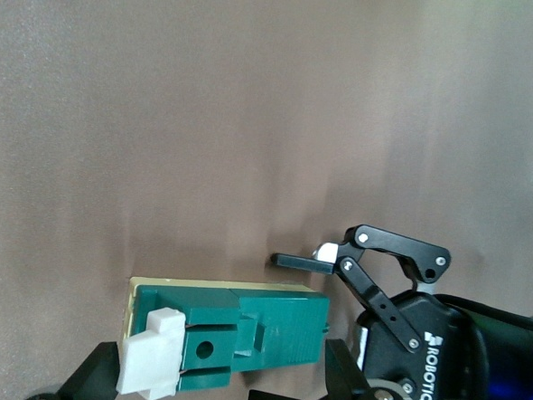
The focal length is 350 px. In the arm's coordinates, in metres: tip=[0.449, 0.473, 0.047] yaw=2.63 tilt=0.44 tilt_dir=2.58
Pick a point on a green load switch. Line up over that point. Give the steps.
Green load switch: pixel (242, 326)
Spot straight below the gripper: (217, 339)
Offset right in the image: about 0.020 m
Offset up in the image: about -0.004 m
Image right, in the arm's axes = (cos(yaw), sin(yaw)) = (cos(2.63), sin(2.63)) = (-0.872, 0.490)
Image up, in the arm's axes = (-sin(yaw), cos(yaw)) = (-0.490, -0.872)
Move = offset right * image right + offset up * image up = 0.020 * (-0.872, 0.490) + (-0.004) * (-0.490, -0.872) = (-0.015, 0.013) m
Goal = tip + move = (0.449, 0.473) + (-0.015, 0.013) = (0.434, 0.486) m
Distance to move = sqrt((-0.015)^2 + 0.013^2) = 0.01985 m
Lined up before the move (within 0.02 m)? 0.01985 < 0.02, so yes
